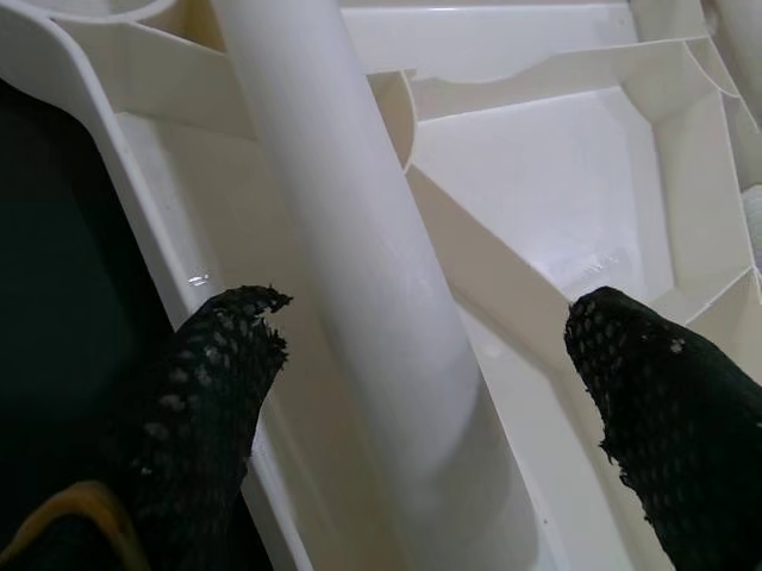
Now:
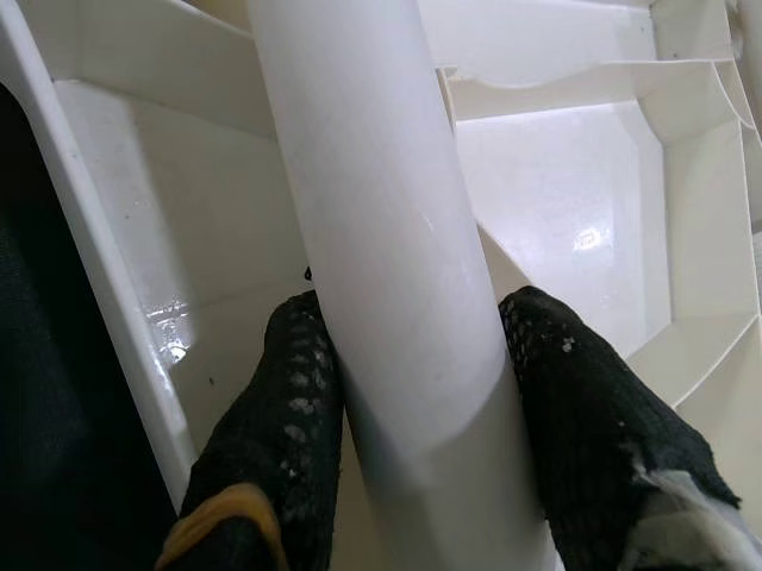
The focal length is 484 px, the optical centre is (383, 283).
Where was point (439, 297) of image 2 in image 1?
[377, 208]
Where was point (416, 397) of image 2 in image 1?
[365, 284]
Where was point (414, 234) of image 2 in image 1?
[357, 166]
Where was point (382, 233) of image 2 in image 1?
[333, 167]
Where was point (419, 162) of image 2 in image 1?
[358, 115]
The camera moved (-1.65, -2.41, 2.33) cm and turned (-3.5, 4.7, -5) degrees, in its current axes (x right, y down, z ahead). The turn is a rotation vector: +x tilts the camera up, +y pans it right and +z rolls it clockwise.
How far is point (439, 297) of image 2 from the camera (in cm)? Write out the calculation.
Same point in image 1: (377, 208)
Lens distortion: small
Without the rotation = (377, 208) rotated by (3.5, -4.7, 5) degrees = (345, 175)
Disparity in y = 175 - 297 = -122 px
Pixels from centre = 175 - 283 = -108 px
Depth = (focal length × move down - pixels from centre × move ahead) / disparity = (484 × (-2.41) - (-108) × 2.33) / (-122) = (-1166.44 - (-251.64)) / (-122) = -914.8 / (-122) = 7.5 cm
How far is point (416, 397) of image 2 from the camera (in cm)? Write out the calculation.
Same point in image 1: (365, 284)
Lens distortion: small
Without the rotation = (365, 284) rotated by (3.5, -4.7, 5) degrees = (326, 251)
Disparity in y = 251 - 397 = -146 px
Pixels from centre = 251 - 283 = -32 px
Depth = (focal length × move down - pixels from centre × move ahead) / disparity = (484 × (-2.41) - (-32) × 2.33) / (-146) = (-1166.44 - (-74.56)) / (-146) = -1091.88 / (-146) = 7.5 cm
